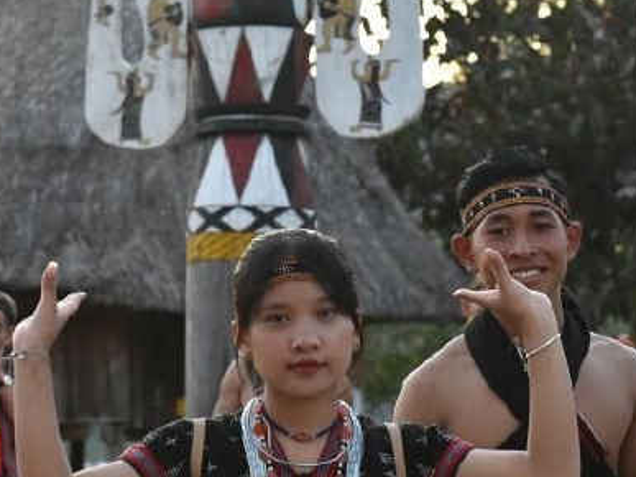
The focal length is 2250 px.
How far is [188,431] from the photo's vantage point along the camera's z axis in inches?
149

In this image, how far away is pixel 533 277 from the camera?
4486mm

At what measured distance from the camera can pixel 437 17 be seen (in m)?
22.6

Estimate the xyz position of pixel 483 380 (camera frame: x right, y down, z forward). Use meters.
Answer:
(0.33, 0.28, 4.48)

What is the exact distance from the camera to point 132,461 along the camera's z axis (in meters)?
3.71

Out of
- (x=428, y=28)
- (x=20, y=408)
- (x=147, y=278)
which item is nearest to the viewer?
(x=20, y=408)

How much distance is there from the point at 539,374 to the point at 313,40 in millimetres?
4355

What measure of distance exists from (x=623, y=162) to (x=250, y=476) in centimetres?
1903

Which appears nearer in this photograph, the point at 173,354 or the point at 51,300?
the point at 51,300

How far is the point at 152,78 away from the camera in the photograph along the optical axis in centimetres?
808

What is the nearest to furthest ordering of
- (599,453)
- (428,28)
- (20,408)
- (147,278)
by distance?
1. (20,408)
2. (599,453)
3. (147,278)
4. (428,28)

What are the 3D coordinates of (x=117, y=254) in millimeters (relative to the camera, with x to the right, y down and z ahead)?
(-1707, 133, 19139)

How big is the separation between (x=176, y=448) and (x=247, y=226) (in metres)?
3.93

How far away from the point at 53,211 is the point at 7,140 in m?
1.09

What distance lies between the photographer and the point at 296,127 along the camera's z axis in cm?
781

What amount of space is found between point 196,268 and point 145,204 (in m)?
11.9

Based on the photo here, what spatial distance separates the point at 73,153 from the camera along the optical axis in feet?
66.3

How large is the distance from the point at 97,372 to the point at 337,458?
16.1 meters

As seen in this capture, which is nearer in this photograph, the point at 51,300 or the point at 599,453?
the point at 51,300

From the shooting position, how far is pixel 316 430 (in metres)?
3.79

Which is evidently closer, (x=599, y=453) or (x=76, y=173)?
(x=599, y=453)

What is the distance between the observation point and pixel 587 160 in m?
22.4

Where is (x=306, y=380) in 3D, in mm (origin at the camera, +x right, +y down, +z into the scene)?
(-19, 233, 3697)
